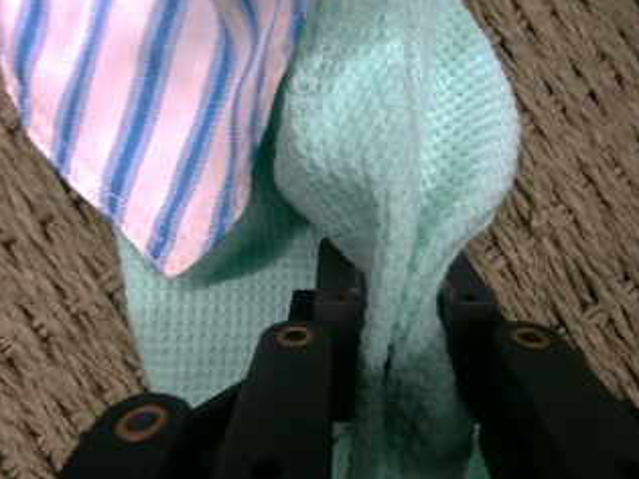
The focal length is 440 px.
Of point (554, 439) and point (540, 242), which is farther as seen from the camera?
point (540, 242)

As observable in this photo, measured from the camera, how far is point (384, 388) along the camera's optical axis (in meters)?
0.078

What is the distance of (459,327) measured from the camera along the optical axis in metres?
0.076

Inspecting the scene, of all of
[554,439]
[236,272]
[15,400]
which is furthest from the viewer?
[15,400]

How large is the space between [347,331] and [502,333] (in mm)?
26

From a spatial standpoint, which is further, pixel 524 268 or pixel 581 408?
pixel 524 268

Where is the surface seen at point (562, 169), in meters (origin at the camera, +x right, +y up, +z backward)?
(0.067, 0.019, -0.117)

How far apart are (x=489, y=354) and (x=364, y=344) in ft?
0.070

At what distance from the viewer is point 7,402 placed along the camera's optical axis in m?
0.122

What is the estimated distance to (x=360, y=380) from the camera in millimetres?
78

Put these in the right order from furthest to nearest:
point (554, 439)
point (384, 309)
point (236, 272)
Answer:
point (236, 272) → point (384, 309) → point (554, 439)

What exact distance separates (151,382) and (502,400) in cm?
7.3

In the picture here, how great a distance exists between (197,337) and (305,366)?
0.041m

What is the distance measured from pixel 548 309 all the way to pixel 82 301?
0.127 metres

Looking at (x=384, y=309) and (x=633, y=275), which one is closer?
(x=384, y=309)

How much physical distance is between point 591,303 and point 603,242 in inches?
0.68

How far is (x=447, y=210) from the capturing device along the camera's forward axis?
8.0 centimetres

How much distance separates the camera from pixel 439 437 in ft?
0.247

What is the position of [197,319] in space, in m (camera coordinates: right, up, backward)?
(-0.026, -0.017, -0.097)

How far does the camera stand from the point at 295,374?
2.46 inches

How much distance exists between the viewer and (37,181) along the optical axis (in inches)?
4.79

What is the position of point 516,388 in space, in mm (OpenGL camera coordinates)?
(27, -21, -59)

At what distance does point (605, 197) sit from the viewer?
11.6 cm
